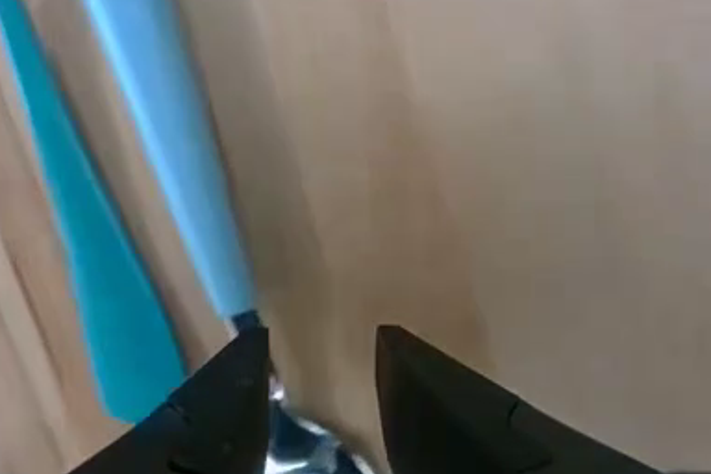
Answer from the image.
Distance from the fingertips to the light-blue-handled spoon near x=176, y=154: 4.7 centimeters.
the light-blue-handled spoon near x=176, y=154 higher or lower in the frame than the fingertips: Higher.
